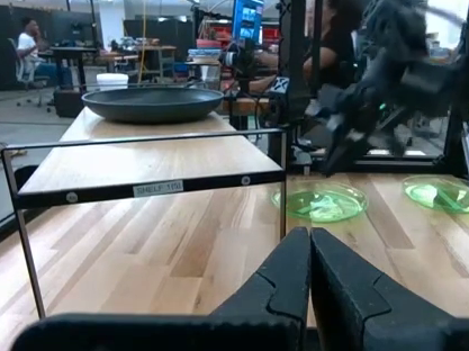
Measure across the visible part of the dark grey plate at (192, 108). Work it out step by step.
True span ≈ 16.3 cm
Edge pixels: (84, 105), (218, 105)
Span in the image = 218 − 84 = 134 px
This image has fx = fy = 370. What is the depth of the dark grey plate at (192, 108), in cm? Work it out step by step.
Depth = focal length × true span / span in the image = 370 × 16.3 / 134 = 45.0 cm
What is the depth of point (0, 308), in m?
0.35
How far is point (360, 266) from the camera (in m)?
0.08
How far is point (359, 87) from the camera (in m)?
0.54
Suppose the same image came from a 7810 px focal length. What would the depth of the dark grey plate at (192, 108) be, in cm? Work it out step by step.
Depth = focal length × true span / span in the image = 7810 × 16.3 / 134 = 950.0 cm
